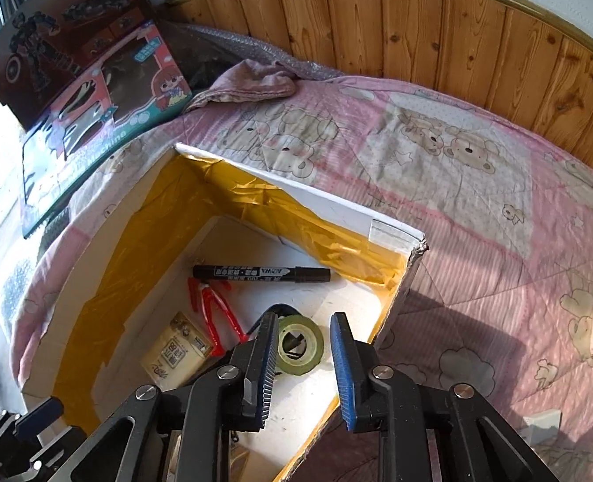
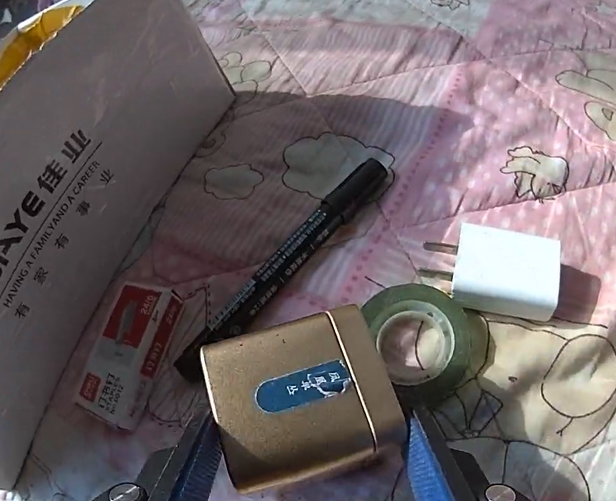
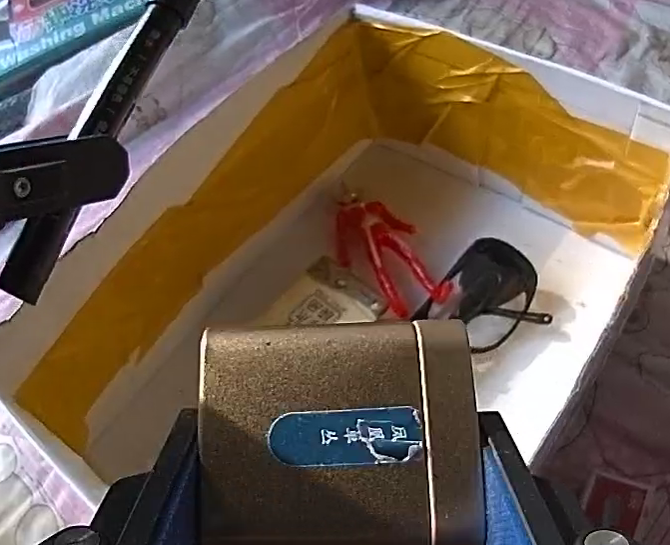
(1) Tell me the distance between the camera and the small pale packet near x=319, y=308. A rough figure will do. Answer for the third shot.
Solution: About 35 cm from the camera.
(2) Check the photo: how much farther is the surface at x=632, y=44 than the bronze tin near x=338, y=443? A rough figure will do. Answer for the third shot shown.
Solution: 40 cm, approximately.
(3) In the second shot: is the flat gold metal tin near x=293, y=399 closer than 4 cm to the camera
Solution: no
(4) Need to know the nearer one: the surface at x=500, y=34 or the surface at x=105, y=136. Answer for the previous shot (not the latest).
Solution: The surface at x=105, y=136 is closer to the camera.
